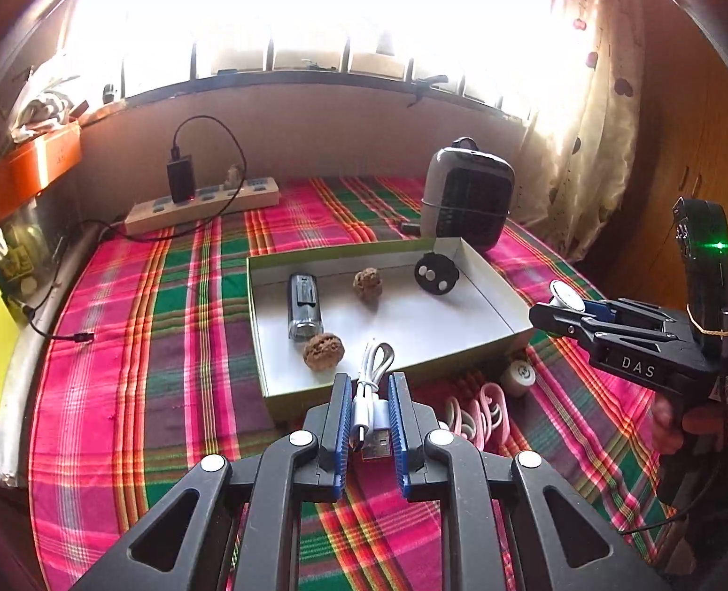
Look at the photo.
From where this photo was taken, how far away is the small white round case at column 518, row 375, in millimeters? 202mm, roughly.
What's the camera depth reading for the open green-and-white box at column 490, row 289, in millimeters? The camera is 290mm from the open green-and-white box at column 490, row 289.
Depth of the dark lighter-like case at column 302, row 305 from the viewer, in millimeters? It's 227mm away.
